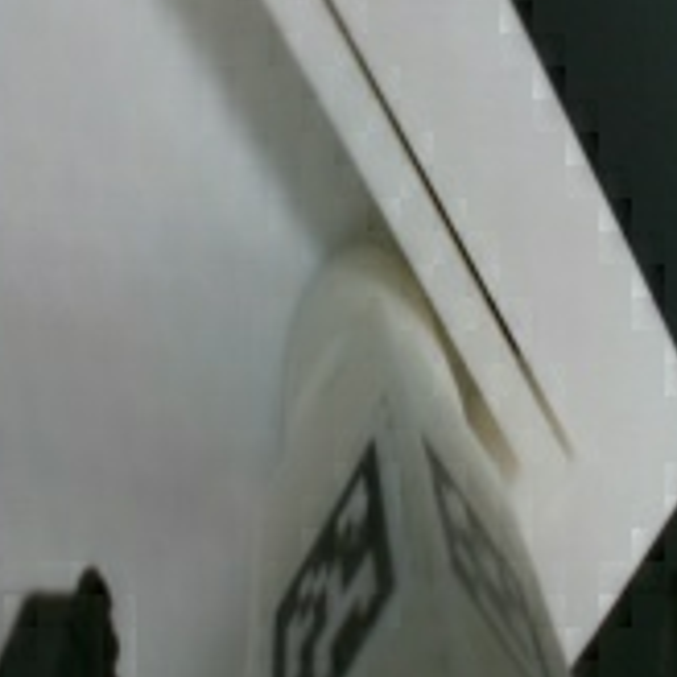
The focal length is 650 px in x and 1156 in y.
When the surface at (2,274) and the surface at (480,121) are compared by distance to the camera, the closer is the surface at (480,121).
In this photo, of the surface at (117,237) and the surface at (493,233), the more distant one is the surface at (117,237).
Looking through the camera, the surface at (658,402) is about 12.0cm away.
